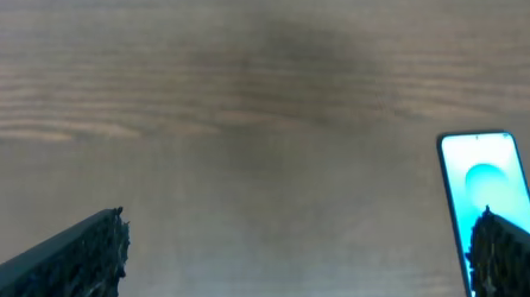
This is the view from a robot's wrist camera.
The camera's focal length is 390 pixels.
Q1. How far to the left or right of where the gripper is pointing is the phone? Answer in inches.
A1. 6.6 inches right.

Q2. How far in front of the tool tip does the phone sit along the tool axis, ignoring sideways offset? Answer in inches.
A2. About 8.6 inches.

